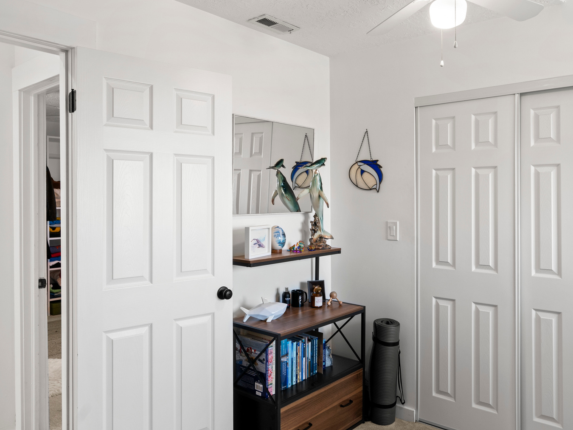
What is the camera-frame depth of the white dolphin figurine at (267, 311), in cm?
263.9
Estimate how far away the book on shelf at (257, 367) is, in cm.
246.7
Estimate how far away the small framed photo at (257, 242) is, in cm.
266.0
